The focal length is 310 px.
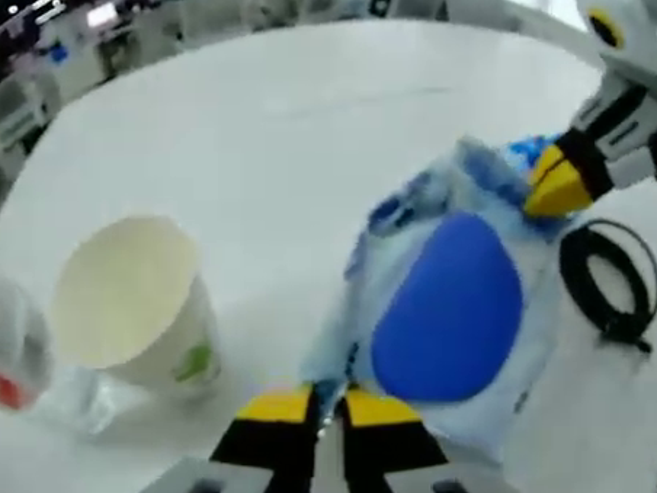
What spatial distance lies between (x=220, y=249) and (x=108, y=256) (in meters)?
0.10

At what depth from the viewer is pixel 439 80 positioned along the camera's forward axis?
421 mm

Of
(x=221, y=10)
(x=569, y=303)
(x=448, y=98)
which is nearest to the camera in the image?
(x=569, y=303)

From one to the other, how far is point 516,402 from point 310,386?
0.358 ft

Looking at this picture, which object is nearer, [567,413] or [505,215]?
[567,413]

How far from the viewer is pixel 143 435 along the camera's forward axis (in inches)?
4.88

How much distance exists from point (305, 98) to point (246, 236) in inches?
9.43

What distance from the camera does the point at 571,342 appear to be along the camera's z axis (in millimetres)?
149

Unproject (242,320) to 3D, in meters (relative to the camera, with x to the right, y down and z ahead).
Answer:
(-0.050, 0.043, 0.172)

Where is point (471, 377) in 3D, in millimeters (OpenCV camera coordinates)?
(70, 63, 129)

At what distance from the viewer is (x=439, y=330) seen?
0.14 meters

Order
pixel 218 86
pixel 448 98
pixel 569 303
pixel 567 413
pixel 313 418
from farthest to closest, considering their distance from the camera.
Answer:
pixel 218 86 > pixel 448 98 > pixel 569 303 > pixel 567 413 > pixel 313 418

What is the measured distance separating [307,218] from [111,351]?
164 millimetres

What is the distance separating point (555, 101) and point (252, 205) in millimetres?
590

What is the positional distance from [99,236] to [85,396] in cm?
11.6

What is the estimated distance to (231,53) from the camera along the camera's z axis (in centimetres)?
57.7

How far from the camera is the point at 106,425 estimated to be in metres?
0.12

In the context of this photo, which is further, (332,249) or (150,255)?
(332,249)

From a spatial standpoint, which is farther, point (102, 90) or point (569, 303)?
point (102, 90)

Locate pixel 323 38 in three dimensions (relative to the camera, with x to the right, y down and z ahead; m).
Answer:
(-0.011, -0.496, 0.617)

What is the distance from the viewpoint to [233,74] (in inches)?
18.04

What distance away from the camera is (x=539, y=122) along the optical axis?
34.6 centimetres

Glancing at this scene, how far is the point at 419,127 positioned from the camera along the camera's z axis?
31.1 cm
